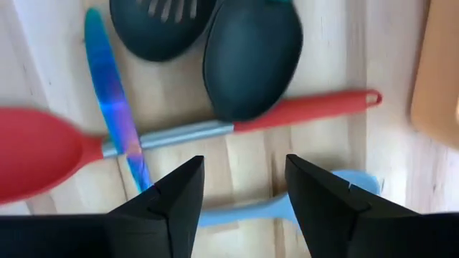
[request] Turn the photo upside down with a half-turn. Is the black slotted spoon at (x=161, y=25) then to the left or right of the red spoon at (x=39, y=152)?
[reply] left
[request] Would a robot be mistaken if it reported that the black slotted spoon at (x=161, y=25) appears left of the red spoon at (x=39, y=152) in the camera image?
[reply] yes
